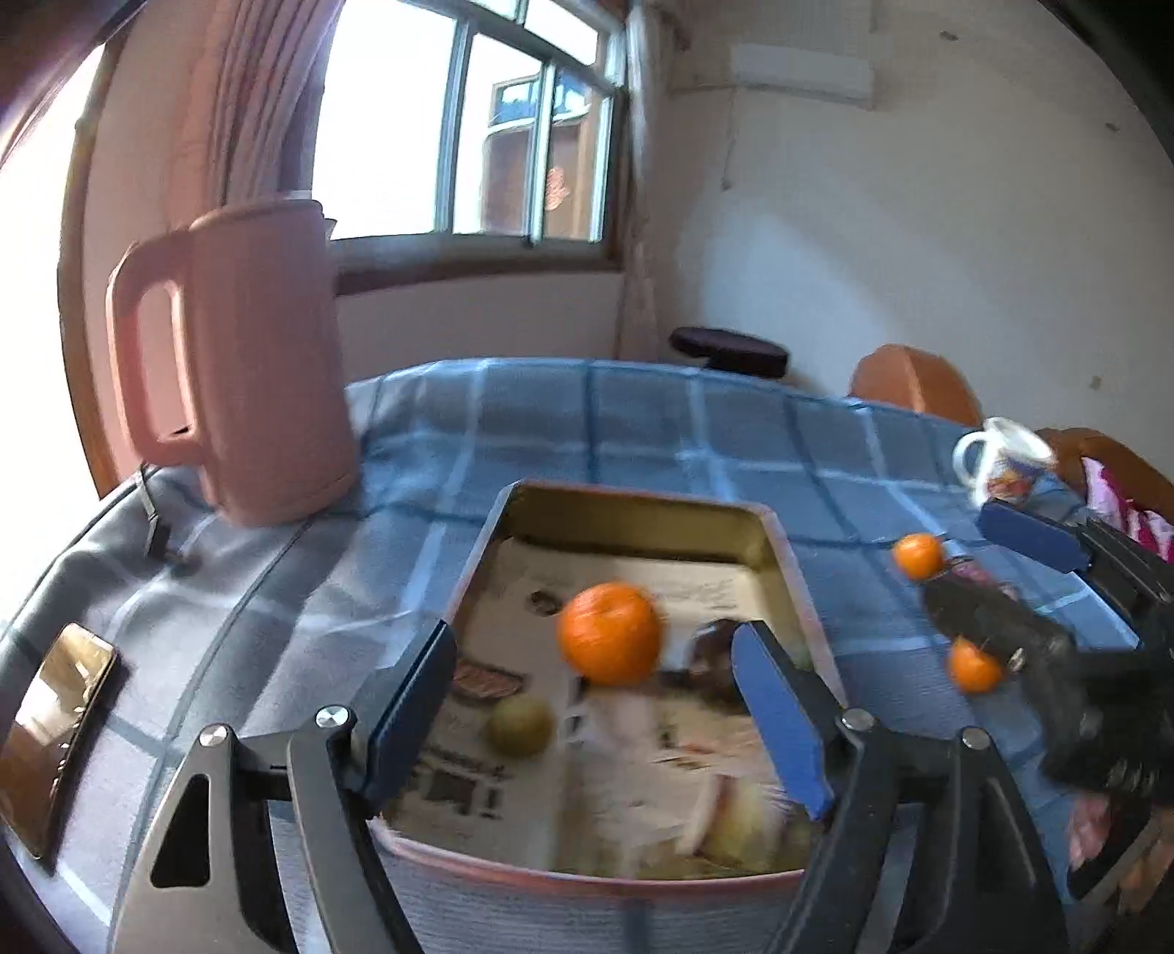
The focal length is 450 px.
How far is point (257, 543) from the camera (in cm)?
24.7
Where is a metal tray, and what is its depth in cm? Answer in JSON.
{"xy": [646, 507], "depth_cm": 25.5}
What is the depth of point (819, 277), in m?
2.02
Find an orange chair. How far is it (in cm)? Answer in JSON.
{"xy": [914, 382], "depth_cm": 112.7}
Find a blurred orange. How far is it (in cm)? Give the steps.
Position in the image: (610, 635)
Edges: (557, 634), (665, 634)
Size in the image = 665 - 557 = 108 px
True size ≈ 4.5 cm
Distance from the camera = focal length * true size / size in the image = 450 * 4.5 / 108 = 18.8 cm
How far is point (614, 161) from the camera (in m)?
1.86
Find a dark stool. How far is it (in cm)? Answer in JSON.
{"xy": [731, 351], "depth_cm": 196.7}
